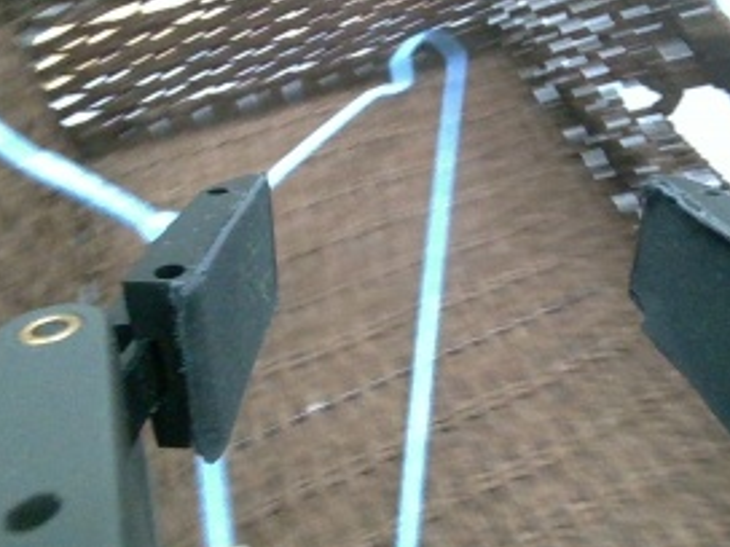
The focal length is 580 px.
| shallower of point (46, 333) and point (605, 411) | point (46, 333) |
| depth reading for point (471, 406) (cm) | 23.2 |
| point (572, 411) depth value (cm) | 22.9 |
